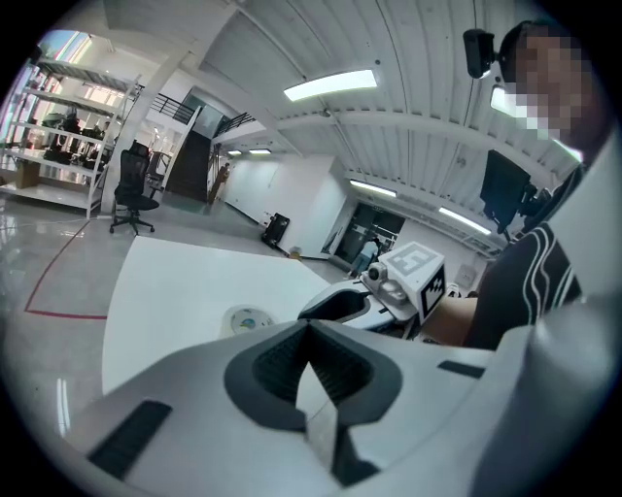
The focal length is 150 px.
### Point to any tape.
245,317

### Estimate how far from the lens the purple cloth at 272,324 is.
I don't see a purple cloth.

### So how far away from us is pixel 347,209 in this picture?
I'd estimate 14.9 ft.

